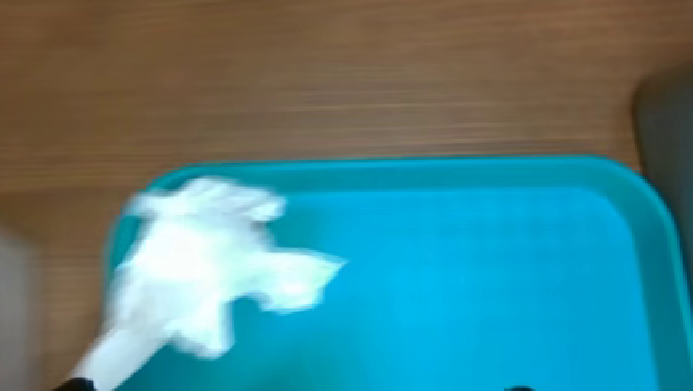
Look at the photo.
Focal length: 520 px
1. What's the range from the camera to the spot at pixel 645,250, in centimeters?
31 cm
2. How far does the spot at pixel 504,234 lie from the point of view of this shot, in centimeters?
30 cm
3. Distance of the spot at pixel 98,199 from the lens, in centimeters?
27 cm
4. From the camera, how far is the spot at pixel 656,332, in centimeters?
30 cm
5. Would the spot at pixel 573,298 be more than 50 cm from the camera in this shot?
no
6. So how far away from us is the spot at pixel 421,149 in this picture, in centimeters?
31 cm
